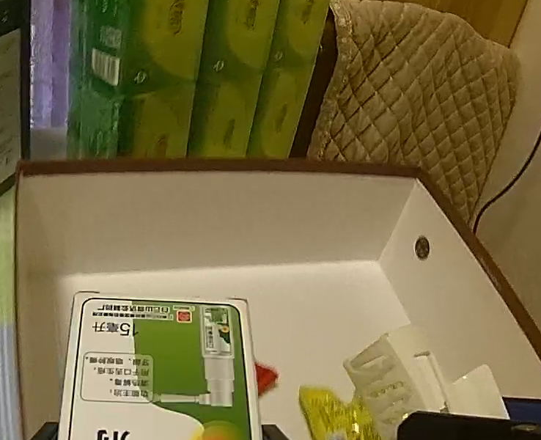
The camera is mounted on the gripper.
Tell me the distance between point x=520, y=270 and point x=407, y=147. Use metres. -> 0.313 m
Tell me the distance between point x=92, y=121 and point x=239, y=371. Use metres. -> 0.360 m
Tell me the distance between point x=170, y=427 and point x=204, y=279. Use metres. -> 0.340 m
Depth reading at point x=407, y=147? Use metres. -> 0.793 m
